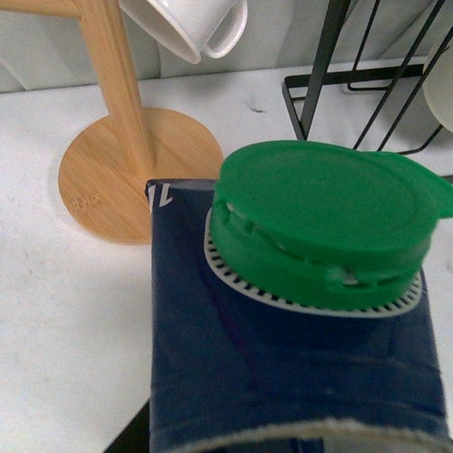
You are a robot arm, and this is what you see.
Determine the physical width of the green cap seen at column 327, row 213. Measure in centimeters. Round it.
4 cm.
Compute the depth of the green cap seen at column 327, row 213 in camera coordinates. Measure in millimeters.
60 mm.
